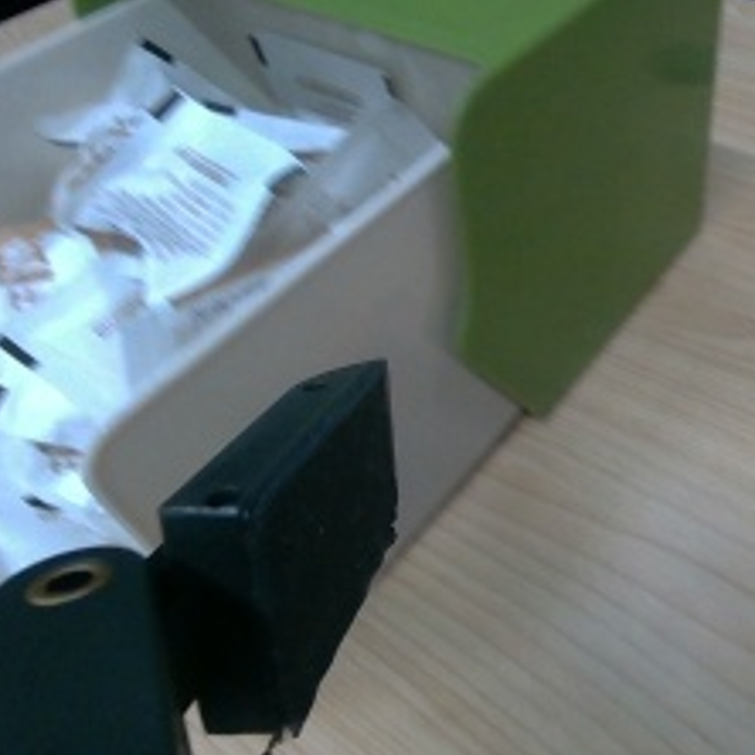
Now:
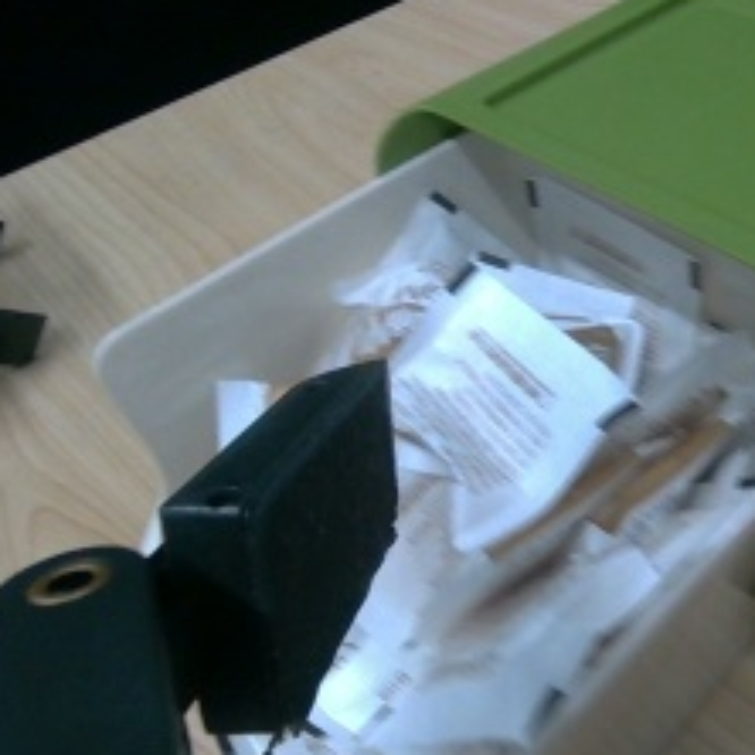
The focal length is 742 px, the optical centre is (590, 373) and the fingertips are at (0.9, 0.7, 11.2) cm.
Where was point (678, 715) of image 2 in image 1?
[432, 495]
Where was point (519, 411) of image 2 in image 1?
[210, 198]
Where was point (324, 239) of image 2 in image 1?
[28, 81]
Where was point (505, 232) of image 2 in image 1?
[237, 90]
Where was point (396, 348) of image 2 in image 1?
[101, 166]
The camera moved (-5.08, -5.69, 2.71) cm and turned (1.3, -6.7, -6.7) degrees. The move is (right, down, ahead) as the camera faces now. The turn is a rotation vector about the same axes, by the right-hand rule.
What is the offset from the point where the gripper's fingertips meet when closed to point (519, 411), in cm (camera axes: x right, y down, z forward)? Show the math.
Match in image 1: (210, 198)
Lens distortion: small
Without the rotation = (210, 198) rotated by (-1.3, 6.7, 6.7) degrees = (336, 188)
Shift in y = 188 - 411 = -223 px
Pixels from centre = 188 - 373 = -185 px
Depth = (focal length × move down - pixels from centre × move ahead) / shift = (742 × (-5.69) - (-185) × 2.71) / (-223) = (-4221.98 - (-501.35)) / (-223) = -3720.63 / (-223) = 16.7 cm
Right of the camera = (x - centre x) × depth / focal length = (519 - 590) × 16.7 / 742 = -1.6 cm
Down from the camera = (y - centre y) × depth / focal length = (411 - 373) × 16.7 / 742 = 0.9 cm
From the fingertips = (right, down, depth) - fingertips = (-1.6, 0.9, 16.7) - (0.9, 0.7, 11.2) = (-2.5, 0.2, 5.5) cm
Between the fingers? no
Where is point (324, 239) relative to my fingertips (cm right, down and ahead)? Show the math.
Match in image 1: (28, 81)
Lens distortion: small
Without the rotation = (28, 81) rotated by (-1.3, 6.7, 6.7) degrees = (191, 67)
Shift in y = 67 - 239 = -172 px
Pixels from centre = 67 - 373 = -306 px
Depth = (focal length × move down - pixels from centre × move ahead) / shift = (742 × (-5.69) - (-306) × 2.71) / (-172) = (-4221.98 - (-829.26)) / (-172) = -3392.72 / (-172) = 19.7 cm
Right of the camera = (x - centre x) × depth / focal length = (324 - 590) × 19.7 / 742 = -7.1 cm
Down from the camera = (y - centre y) × depth / focal length = (239 - 373) × 19.7 / 742 = -3.6 cm
From the fingertips = (right, down, depth) - fingertips = (-7.1, -3.6, 19.7) - (0.9, 0.7, 11.2) = (-8.0, -4.3, 8.5) cm
Between the fingers? no
